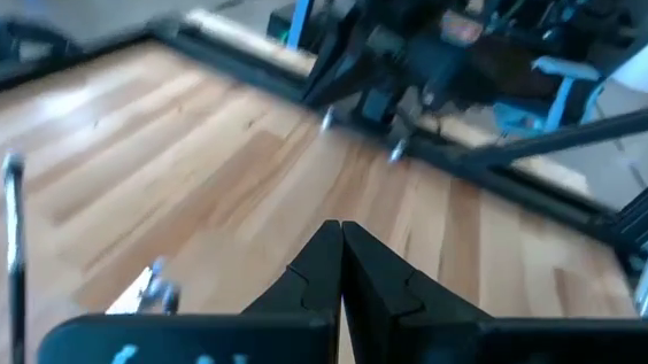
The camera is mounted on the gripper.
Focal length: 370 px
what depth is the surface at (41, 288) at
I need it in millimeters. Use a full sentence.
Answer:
The camera is separated from the surface at (41, 288) by 255 mm.
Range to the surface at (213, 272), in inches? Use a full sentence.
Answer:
The camera is separated from the surface at (213, 272) by 11.9 in.
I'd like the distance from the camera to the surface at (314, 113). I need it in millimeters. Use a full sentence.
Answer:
The distance from the camera to the surface at (314, 113) is 532 mm.
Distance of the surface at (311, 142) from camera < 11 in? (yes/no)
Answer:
No
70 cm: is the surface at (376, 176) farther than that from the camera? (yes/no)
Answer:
No
